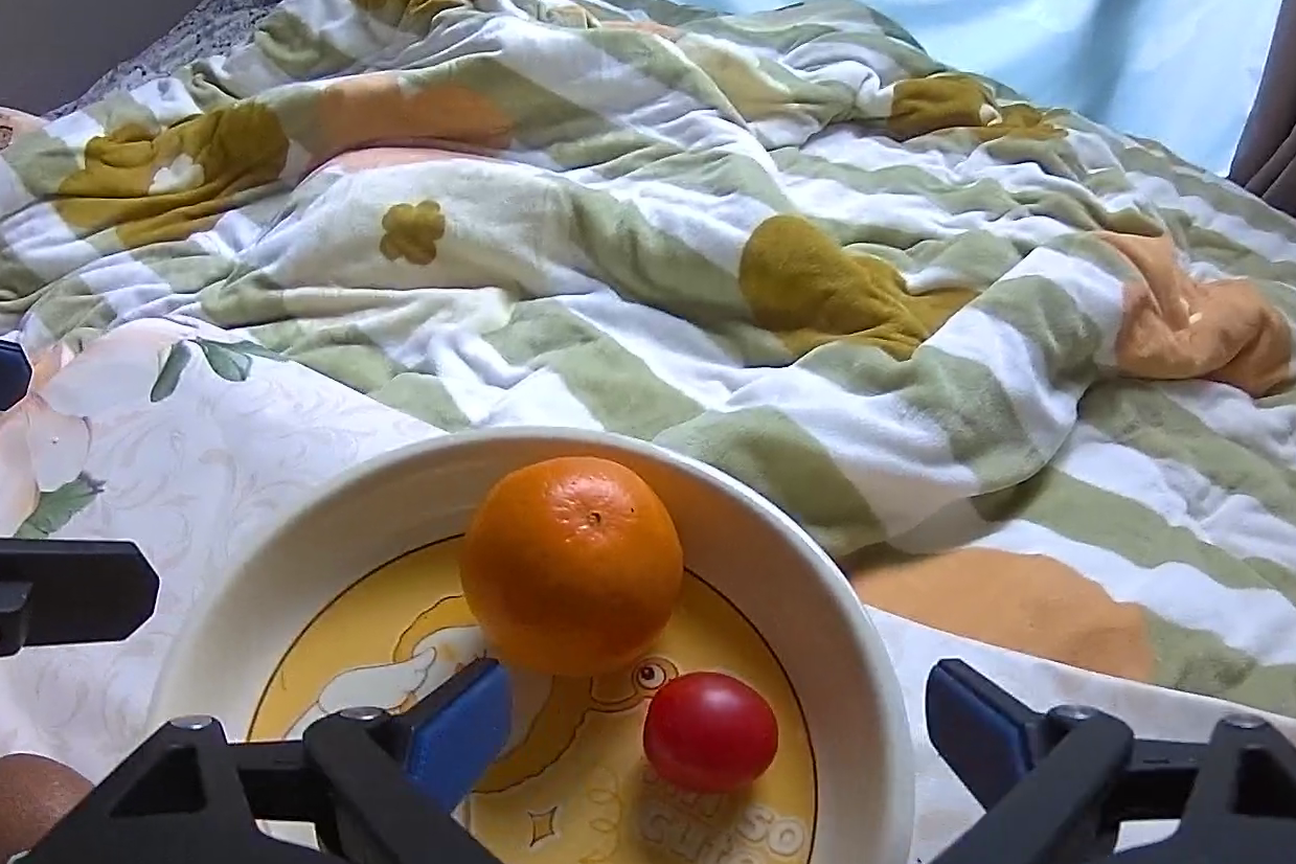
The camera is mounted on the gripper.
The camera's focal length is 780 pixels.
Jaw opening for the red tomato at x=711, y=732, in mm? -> About 32 mm
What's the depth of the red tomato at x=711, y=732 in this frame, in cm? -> About 17.8 cm
